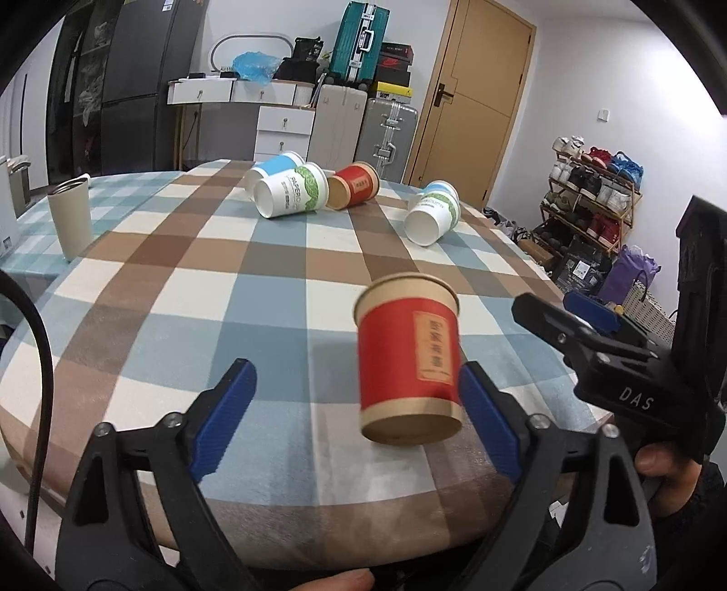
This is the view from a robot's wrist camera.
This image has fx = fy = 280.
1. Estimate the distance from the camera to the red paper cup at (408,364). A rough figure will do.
13 centimeters
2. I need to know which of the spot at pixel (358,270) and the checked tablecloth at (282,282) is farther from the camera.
the spot at pixel (358,270)
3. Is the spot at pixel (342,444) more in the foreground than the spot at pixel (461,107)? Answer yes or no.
yes
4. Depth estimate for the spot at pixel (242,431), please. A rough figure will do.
14 centimeters
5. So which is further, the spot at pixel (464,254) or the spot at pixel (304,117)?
the spot at pixel (304,117)
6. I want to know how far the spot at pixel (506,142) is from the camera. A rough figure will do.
243 centimeters
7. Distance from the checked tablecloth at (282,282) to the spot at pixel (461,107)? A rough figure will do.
281 centimeters
